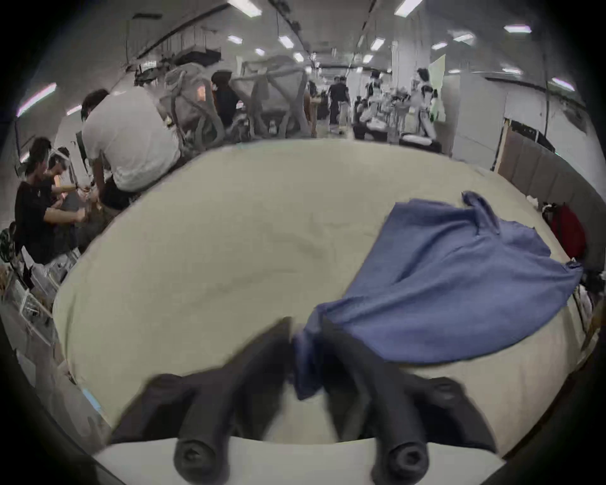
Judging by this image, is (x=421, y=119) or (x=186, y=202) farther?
(x=421, y=119)

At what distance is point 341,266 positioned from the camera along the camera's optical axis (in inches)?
9.20

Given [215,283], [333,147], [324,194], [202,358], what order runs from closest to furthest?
[202,358] → [215,283] → [324,194] → [333,147]

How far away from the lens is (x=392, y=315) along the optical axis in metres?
0.151

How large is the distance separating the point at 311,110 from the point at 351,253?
152.3cm

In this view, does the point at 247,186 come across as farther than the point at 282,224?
Yes

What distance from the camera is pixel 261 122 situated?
3.622 feet

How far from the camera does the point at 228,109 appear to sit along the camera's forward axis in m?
1.169

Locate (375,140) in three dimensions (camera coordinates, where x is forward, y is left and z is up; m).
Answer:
(3.028, -1.433, 2.030)

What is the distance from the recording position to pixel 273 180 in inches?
18.24

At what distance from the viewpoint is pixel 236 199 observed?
398 millimetres

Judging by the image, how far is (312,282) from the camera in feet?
0.716

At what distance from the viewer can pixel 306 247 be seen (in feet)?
0.870

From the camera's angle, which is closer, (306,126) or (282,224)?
(282,224)

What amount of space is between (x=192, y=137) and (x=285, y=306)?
1.478 m

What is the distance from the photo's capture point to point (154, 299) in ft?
0.651

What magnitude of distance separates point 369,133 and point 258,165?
3.342 m

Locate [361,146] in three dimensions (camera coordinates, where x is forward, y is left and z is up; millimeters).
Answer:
(759, -279, 468)

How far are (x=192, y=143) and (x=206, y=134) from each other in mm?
130

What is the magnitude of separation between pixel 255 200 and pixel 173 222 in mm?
208

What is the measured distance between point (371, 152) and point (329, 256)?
64.2cm

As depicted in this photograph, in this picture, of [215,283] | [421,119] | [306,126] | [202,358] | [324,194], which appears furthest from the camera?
[421,119]

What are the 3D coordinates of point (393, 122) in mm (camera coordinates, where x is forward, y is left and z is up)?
(2808, -1814, 2448)
